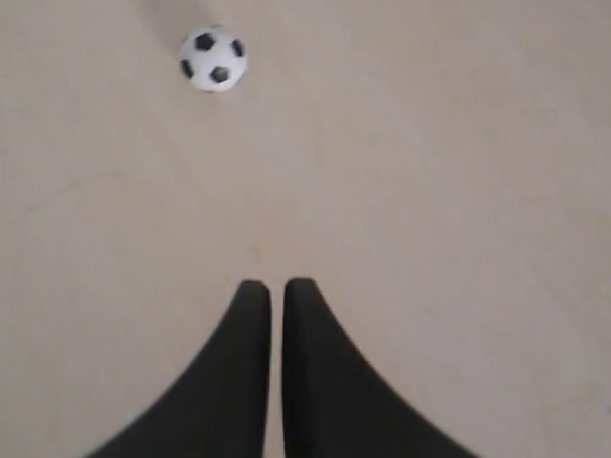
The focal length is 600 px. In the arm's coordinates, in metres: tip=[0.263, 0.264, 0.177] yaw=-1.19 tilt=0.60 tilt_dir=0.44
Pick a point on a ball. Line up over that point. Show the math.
Ball: at (213, 57)
Where the gripper would land: (287, 315)
Offset right in the image ≈ -0.038 m
Offset up in the image ≈ 0.124 m
Image right, in the arm's axes = (cos(yaw), sin(yaw)) = (cos(-1.19), sin(-1.19)) = (0.372, -0.928)
Image up, in the arm's axes = (-sin(yaw), cos(yaw)) = (0.928, 0.372)
Move = offset right × image right + offset up × image up = -0.038 × (0.372, -0.928) + 0.124 × (0.928, 0.372) = (0.101, 0.081) m
Target = tip + move = (0.263, 0.264) + (0.101, 0.081) = (0.364, 0.345) m
Length of the move = √(0.101² + 0.081²) = 0.129 m
Already lined up (within 0.02 m)? 0.129 ≥ 0.02, so no
